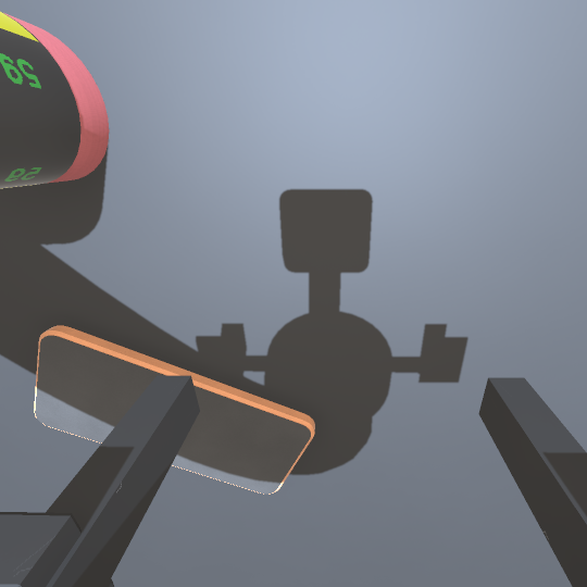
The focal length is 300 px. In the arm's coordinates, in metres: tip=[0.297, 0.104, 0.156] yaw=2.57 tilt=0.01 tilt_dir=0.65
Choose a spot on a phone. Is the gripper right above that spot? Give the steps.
Phone: pixel (220, 436)
Where the gripper would land: (337, 303)
Error right in the picture ≈ -0.072 m
Error up in the picture ≈ -0.087 m
Picture right, in the arm's axes = (cos(yaw), sin(yaw)) = (cos(2.57), sin(2.57)) = (-0.841, 0.541)
Picture up, in the arm's axes = (-sin(yaw), cos(yaw)) = (-0.541, -0.841)
Move = error right · picture right + error up · picture up = -0.072 · (-0.841, 0.541) + (-0.087) · (-0.541, -0.841) = (0.108, 0.034) m
Target = tip + move = (0.297, 0.104) + (0.108, 0.034) = (0.405, 0.138) m
Length of the move = √(0.108² + 0.034²) = 0.113 m
Lined up (within 0.02 m)? 0.113 ≥ 0.02, so no
